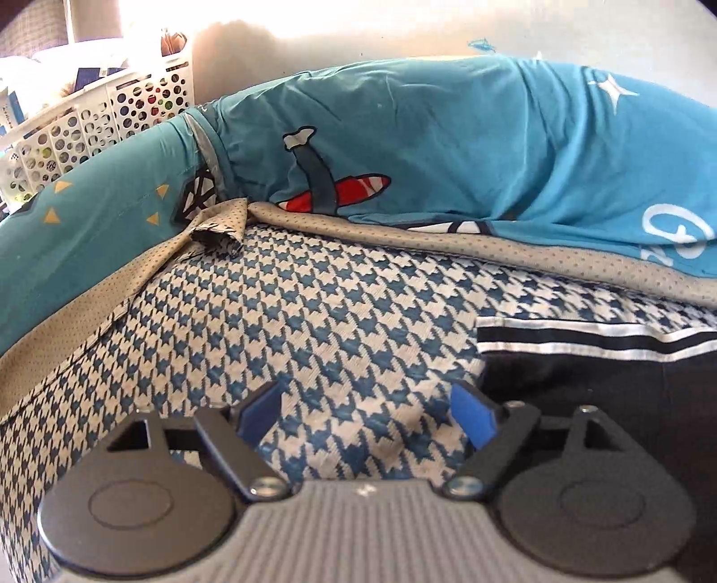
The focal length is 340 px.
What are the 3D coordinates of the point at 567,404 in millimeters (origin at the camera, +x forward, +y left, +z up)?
(154, -110, -52)

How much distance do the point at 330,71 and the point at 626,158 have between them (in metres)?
0.317

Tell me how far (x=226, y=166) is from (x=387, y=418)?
0.408m

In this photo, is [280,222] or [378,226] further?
[280,222]

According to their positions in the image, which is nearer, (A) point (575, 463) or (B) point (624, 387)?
(A) point (575, 463)

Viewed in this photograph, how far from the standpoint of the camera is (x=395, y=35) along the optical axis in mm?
299

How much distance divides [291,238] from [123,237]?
0.224 meters

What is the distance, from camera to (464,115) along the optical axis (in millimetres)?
254

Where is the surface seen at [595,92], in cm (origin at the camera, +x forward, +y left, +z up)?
(18.5, -19.2, 18.2)

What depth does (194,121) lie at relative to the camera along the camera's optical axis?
371 mm

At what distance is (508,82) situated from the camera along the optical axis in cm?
22.2

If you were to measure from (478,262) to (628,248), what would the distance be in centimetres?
13.7

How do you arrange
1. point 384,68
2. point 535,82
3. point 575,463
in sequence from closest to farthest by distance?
point 575,463, point 535,82, point 384,68

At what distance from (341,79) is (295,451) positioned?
0.350m

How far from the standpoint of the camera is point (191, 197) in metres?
0.399

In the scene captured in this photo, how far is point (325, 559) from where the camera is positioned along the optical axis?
0.140ft

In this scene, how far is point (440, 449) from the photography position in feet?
0.521

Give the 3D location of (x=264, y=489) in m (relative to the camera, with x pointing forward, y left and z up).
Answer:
(0.061, 0.022, -0.038)

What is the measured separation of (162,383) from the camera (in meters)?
0.211

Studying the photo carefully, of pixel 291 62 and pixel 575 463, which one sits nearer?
pixel 575 463

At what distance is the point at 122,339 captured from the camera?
0.252 metres

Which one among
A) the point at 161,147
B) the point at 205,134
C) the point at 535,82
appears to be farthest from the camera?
the point at 205,134

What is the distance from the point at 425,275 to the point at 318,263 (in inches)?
3.75
